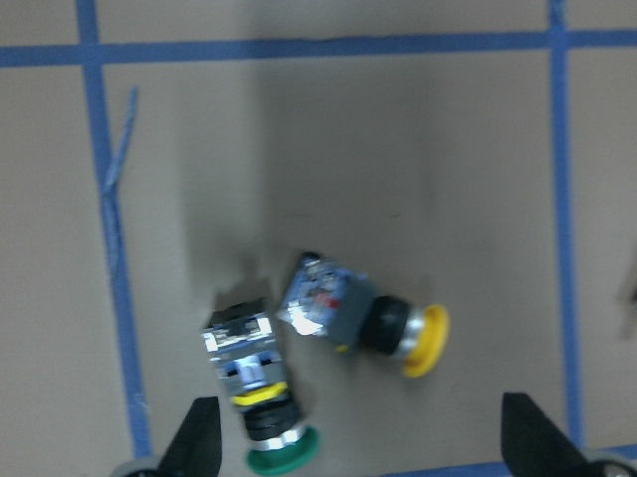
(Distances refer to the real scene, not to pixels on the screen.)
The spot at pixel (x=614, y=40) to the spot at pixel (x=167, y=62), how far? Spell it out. twenty-four centimetres
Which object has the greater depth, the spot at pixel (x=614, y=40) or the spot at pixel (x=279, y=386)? the spot at pixel (x=614, y=40)
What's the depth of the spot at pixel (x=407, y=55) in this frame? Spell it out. twenty-four centimetres
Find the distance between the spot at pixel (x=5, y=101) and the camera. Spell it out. twenty-three centimetres
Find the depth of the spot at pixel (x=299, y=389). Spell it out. twenty-five centimetres
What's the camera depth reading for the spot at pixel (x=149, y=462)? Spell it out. twenty-five centimetres
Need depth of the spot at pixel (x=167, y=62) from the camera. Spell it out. twenty-three centimetres
